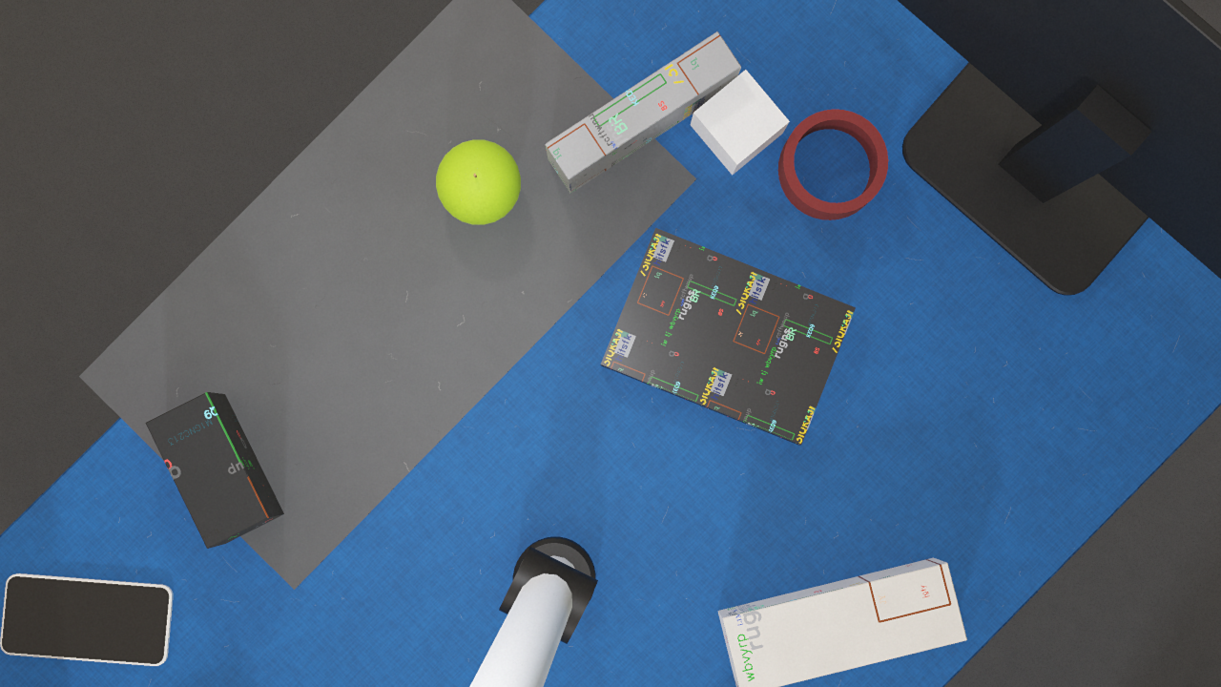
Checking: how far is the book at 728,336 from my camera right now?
The book at 728,336 is at a depth of 1.58 m.

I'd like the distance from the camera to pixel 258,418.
The distance between the lens and pixel 258,418 is 1.61 m.

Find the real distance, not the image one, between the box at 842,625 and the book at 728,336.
distance from the box at 842,625 to the book at 728,336 is roughly 0.28 m

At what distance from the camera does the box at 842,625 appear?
Relative to the camera, the box at 842,625 sits at a depth of 1.53 m.

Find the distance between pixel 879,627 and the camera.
Pixel 879,627 appears at a camera distance of 1.53 m.

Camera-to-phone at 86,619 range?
From where the picture was taken, the phone at 86,619 is about 1.59 m away.

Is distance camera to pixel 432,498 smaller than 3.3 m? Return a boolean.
True

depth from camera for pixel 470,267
Measured from the camera, pixel 470,267 is 1.61 m away.

